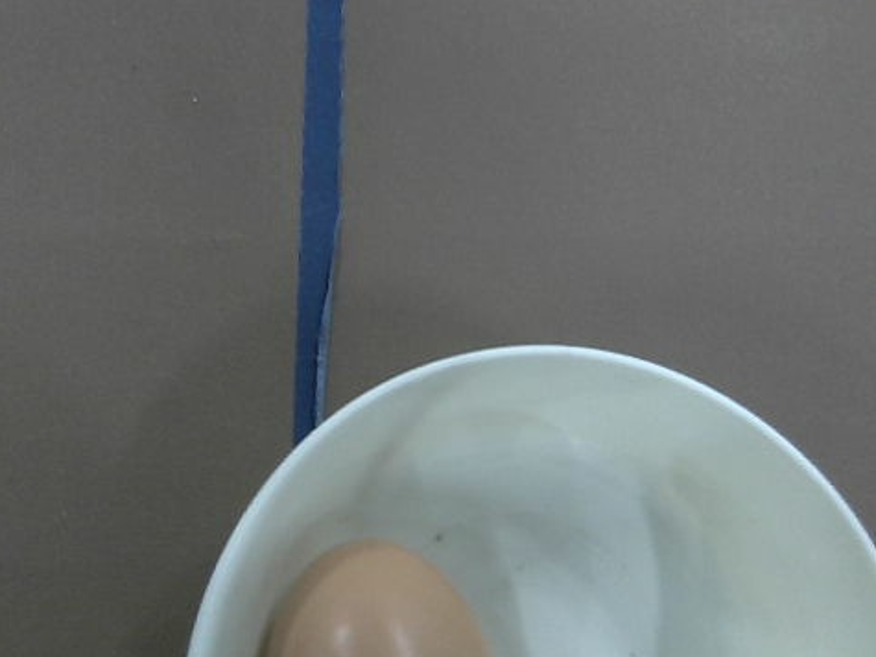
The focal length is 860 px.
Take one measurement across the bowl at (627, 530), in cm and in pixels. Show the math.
True span ≈ 10.6 cm
Edges: (240, 518), (856, 518)
Apparent span = 856 − 240 = 616 px
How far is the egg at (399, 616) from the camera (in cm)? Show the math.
True span ≈ 3.7 cm
Edges: (275, 616), (473, 616)
Apparent span = 473 − 275 = 198 px
Distance from the camera = focal length × true span ÷ apparent span = 860 × 3.7 ÷ 198 = 16.1 cm
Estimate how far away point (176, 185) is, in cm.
20.7
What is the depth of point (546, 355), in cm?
15.4
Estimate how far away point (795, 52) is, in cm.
22.5
